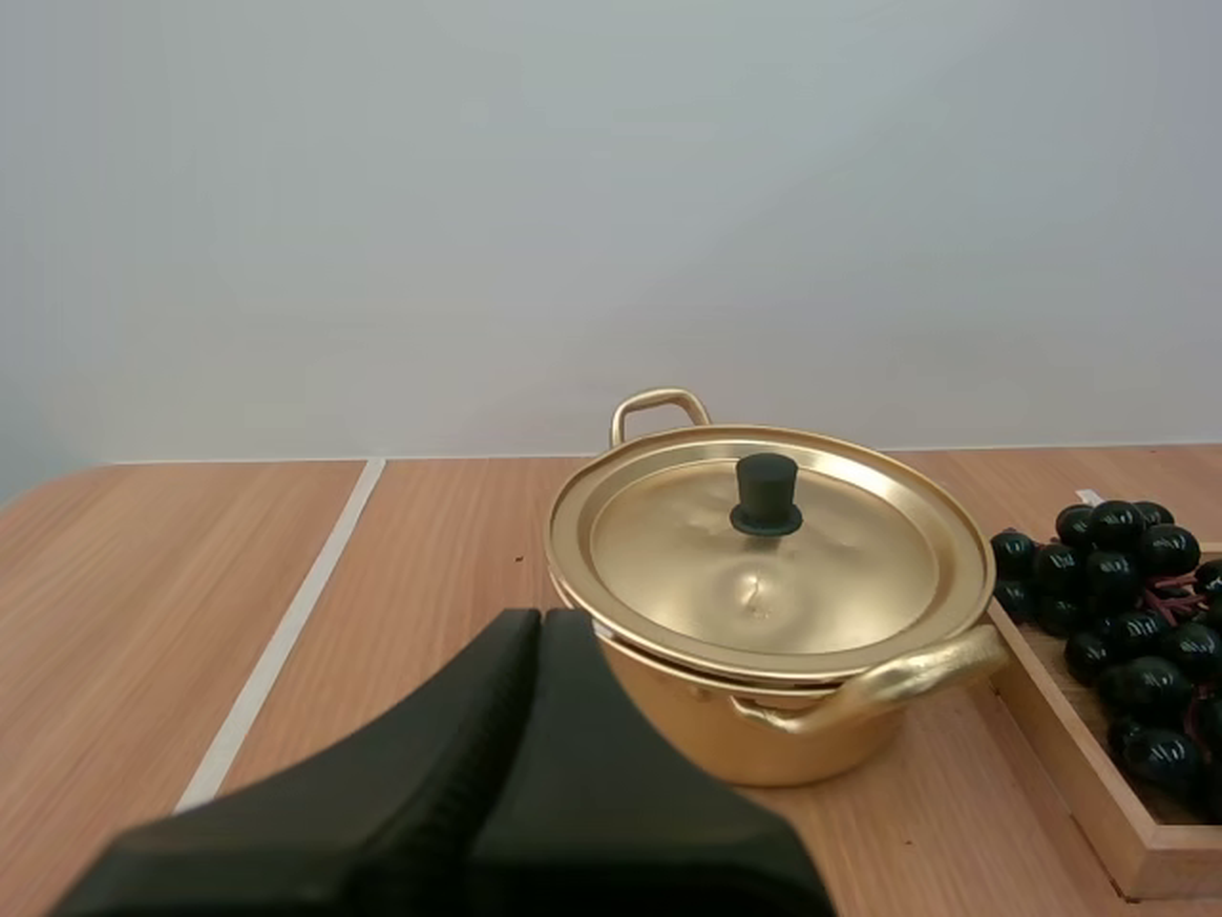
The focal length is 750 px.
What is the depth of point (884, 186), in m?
0.426
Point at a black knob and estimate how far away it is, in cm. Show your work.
Position in the image: (766, 511)
Endpoints: (766, 453), (766, 535)
Size in the image = 535 − 453 = 82 px
True size ≈ 3.1 cm
Distance = focal length × true size ÷ size in the image = 750 × 3.1 ÷ 82 = 28.4 cm
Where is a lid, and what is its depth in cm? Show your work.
Position in the image: (766, 554)
Endpoints: (562, 490), (973, 621)
Size in the image = √((973 − 562)² + (621 − 490)²) = 431 px
True size ≈ 16.5 cm
Distance = focal length × true size ÷ size in the image = 750 × 16.5 ÷ 431 = 28.7 cm
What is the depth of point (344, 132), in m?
0.403
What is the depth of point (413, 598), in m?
0.375
